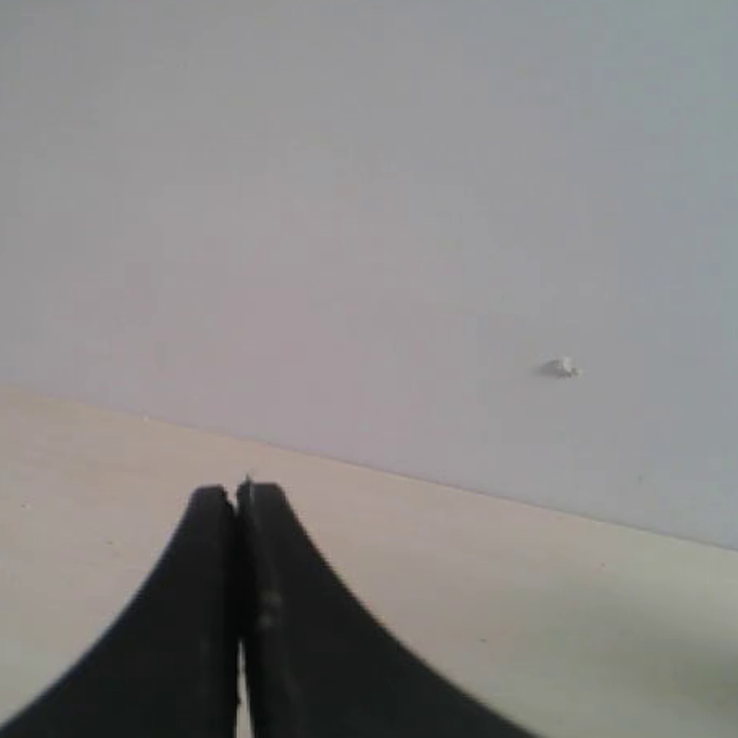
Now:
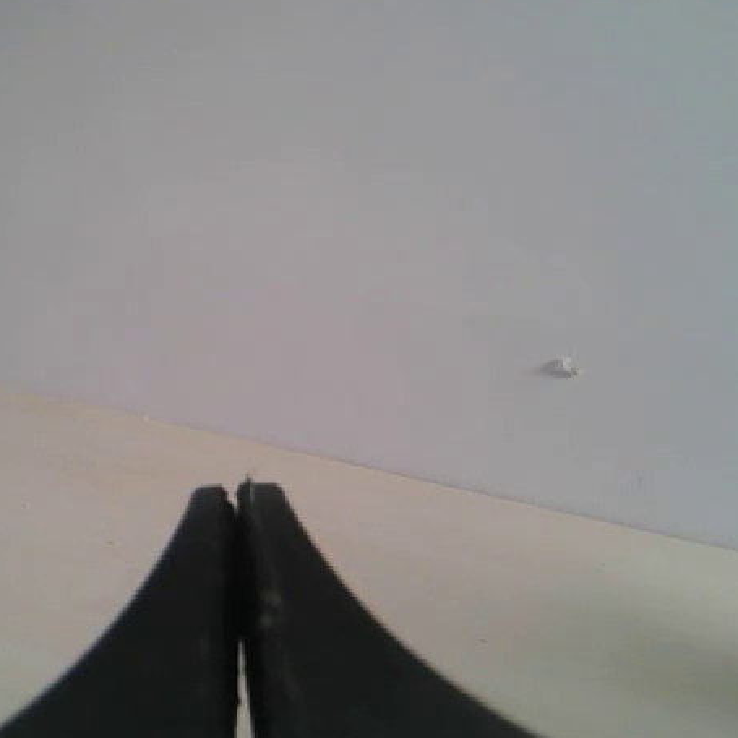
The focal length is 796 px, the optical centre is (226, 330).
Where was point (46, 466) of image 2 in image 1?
[45, 466]
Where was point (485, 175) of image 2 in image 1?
[485, 176]
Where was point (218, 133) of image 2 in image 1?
[217, 133]
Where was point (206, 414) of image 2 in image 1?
[206, 414]
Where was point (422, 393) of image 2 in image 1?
[421, 393]
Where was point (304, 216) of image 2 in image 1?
[303, 216]
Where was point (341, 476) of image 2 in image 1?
[340, 475]
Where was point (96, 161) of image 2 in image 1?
[95, 161]
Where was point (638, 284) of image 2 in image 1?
[637, 284]
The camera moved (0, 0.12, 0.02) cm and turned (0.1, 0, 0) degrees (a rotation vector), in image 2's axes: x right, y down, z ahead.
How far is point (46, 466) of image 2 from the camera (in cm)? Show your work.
In image 1: (45, 466)
Lens distortion: small
Corrected for the turn = (45, 466) rotated by (-0.1, 0, 0) degrees = (45, 467)
Shift in x = 45 − 46 = -1 px, too small to triangulate
Depth ≈ 65.2 cm
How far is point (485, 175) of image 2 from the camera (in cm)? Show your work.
In image 1: (485, 176)
Lens distortion: small
Corrected for the turn = (485, 176) rotated by (-0.1, 0, 0) degrees = (485, 177)
Shift in y = 177 − 175 = 2 px, too small to triangulate
Depth ≈ 58.2 cm
